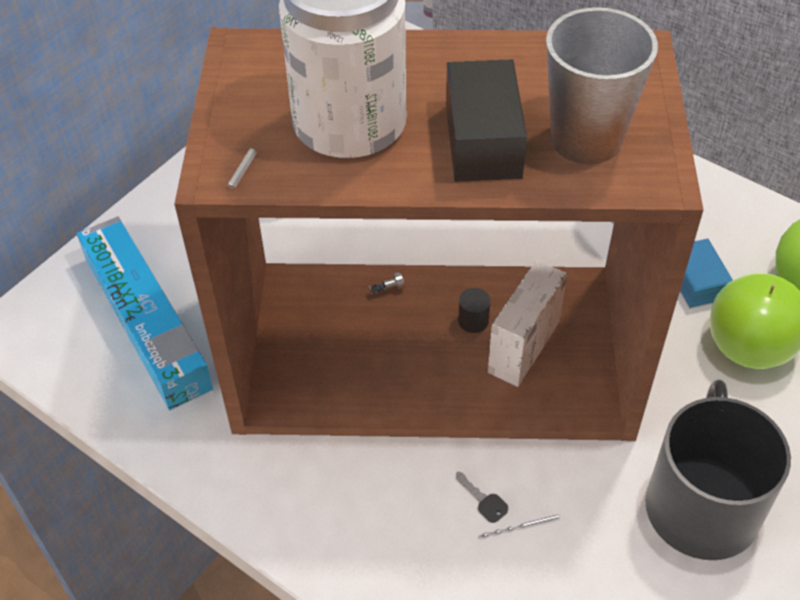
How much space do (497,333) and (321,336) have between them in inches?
6.55

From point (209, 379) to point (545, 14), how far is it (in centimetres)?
66.3

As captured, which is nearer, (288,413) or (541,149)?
(541,149)

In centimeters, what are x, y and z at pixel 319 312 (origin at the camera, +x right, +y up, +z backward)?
(-7.2, -1.1, -100.3)

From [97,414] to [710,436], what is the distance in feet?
1.662

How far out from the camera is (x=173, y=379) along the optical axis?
0.928 metres

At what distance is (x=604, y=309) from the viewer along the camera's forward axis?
1.000 meters

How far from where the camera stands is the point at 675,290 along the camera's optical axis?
77.3 centimetres

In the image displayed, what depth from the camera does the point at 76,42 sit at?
0.999 m

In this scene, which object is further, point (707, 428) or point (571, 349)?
point (571, 349)

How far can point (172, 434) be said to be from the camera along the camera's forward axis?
0.941 meters

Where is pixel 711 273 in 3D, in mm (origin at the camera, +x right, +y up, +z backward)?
(279, 24, -1006)

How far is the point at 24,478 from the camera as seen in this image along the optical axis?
125.0 centimetres

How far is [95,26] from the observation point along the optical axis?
1.009 meters

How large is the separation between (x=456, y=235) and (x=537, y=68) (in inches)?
11.78

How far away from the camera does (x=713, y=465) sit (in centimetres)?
91.1

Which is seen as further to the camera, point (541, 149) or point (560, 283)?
point (560, 283)
